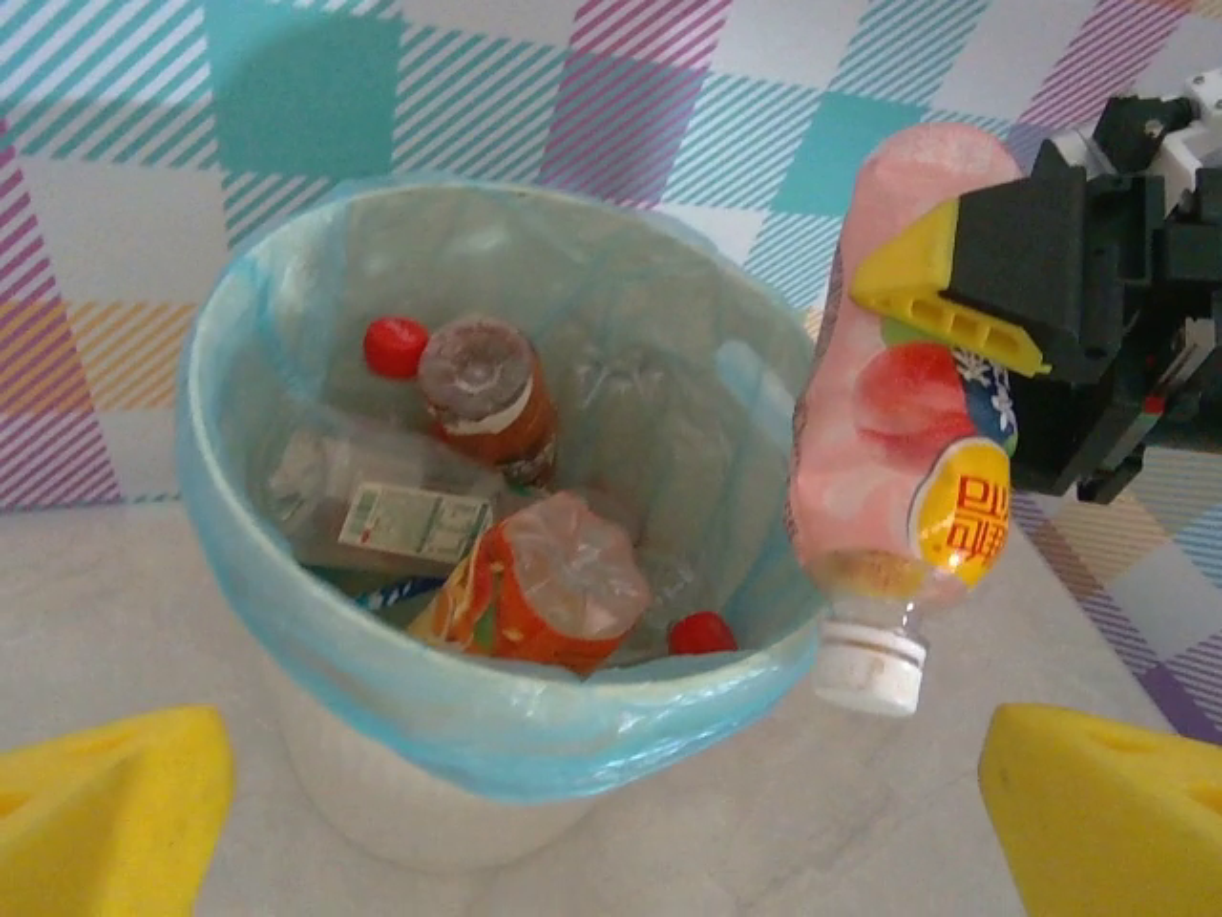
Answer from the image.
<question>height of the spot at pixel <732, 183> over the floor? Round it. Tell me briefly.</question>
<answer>Its height is 27 cm.</answer>
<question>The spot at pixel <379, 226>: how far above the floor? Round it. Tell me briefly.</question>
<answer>It's 28 cm up.</answer>
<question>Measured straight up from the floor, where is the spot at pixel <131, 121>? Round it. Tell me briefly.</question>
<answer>Its height is 28 cm.</answer>
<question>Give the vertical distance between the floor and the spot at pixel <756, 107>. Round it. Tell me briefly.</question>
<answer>Its height is 32 cm.</answer>
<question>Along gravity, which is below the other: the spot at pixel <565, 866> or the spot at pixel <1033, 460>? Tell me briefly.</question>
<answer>It's the spot at pixel <565, 866>.</answer>
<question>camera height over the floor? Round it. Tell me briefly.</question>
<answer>It's 49 cm up.</answer>
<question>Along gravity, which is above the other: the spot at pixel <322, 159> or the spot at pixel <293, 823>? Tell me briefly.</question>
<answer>It's the spot at pixel <322, 159>.</answer>
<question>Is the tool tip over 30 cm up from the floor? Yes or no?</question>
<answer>yes</answer>
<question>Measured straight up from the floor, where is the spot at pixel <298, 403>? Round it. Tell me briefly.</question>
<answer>It's 23 cm up.</answer>
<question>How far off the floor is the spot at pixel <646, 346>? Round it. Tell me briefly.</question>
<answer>It's 24 cm up.</answer>
